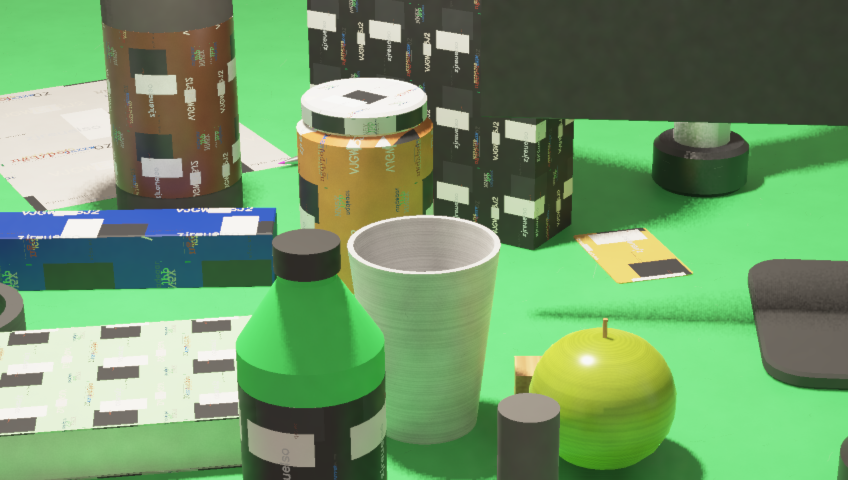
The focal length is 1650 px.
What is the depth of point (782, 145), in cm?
132.7
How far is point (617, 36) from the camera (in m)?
0.95
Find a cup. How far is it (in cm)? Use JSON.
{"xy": [428, 318], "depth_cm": 84.4}
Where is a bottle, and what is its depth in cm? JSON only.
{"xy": [311, 372], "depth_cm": 71.4}
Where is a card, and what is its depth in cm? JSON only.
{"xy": [632, 255], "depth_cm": 111.8}
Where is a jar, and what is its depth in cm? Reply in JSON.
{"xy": [363, 157], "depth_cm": 101.4}
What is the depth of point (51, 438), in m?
0.84
